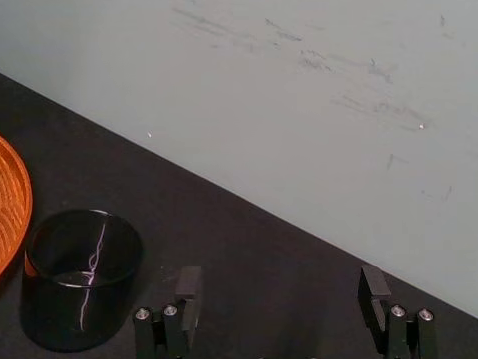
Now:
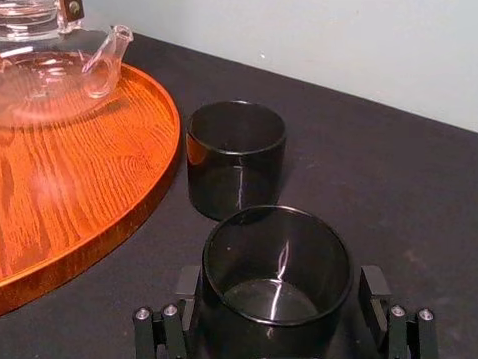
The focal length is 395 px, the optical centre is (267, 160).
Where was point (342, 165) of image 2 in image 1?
[204, 278]
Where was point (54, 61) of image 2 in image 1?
out of view
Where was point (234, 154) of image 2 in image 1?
[75, 287]
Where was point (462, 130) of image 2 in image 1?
[326, 243]
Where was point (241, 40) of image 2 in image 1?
[128, 115]
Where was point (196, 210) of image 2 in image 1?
[24, 332]
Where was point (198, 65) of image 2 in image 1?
[75, 133]
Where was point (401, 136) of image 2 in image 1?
[269, 246]
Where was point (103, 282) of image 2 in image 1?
out of view
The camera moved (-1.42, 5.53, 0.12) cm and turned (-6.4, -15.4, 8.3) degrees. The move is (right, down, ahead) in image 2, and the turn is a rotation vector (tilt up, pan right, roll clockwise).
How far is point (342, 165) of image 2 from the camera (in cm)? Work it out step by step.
Same point in image 1: (204, 278)
Lens distortion: small
Corrected for the turn = (204, 278) rotated by (6.4, 15.4, -8.3) degrees = (325, 231)
Parallax in y = 231 − 165 = 66 px
Pixels from centre = 231 − 160 = 71 px
Depth = (focal length × move down − pixels from centre × move ahead) / parallax = (395 × 5.53 − 71 × 0.12) / 66 = (2184.35 − 8.52) / 66 = 2175.83 / 66 = 33.0 cm
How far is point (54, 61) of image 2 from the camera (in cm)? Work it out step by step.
Same point in image 1: out of view, so can't triangulate
Depth ≈ 30.6 cm
